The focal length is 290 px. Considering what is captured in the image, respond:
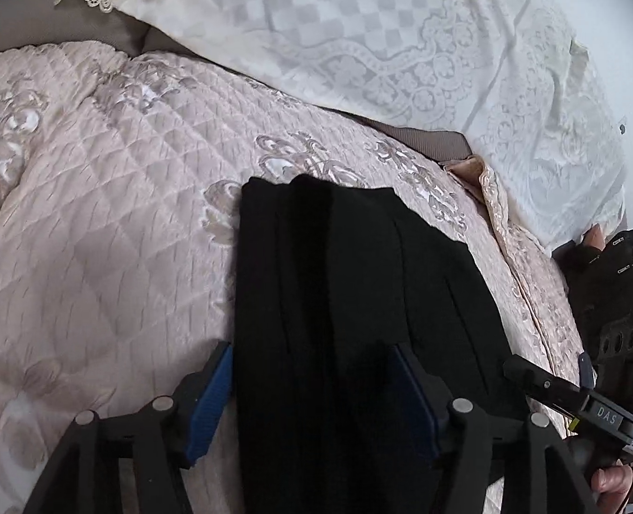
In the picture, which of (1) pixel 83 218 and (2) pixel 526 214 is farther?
(2) pixel 526 214

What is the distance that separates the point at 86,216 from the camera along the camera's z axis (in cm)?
11.5

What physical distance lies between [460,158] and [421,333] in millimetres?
395

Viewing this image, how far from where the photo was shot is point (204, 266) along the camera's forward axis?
0.436 ft

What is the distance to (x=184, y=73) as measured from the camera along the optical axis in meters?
0.23

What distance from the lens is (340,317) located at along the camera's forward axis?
129mm

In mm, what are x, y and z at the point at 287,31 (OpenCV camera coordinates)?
(-32, -260, 253)

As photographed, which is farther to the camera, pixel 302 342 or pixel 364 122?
pixel 364 122

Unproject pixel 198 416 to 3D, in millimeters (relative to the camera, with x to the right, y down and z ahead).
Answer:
(-34, 46, 69)

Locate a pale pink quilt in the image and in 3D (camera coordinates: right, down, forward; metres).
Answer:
(81,230), at (-0.119, -0.015, 0.110)

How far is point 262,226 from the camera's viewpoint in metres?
0.15

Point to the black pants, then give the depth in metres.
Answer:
[362,314], 0.135 metres

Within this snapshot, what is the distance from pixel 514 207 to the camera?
1.709 ft

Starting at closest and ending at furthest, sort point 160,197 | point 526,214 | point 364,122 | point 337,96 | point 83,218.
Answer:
1. point 83,218
2. point 160,197
3. point 337,96
4. point 364,122
5. point 526,214

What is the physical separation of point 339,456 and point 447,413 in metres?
0.05

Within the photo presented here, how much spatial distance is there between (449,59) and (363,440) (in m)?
0.45

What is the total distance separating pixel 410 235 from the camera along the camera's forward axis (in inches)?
8.11

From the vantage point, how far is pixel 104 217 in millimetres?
120

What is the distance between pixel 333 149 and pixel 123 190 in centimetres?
19.7
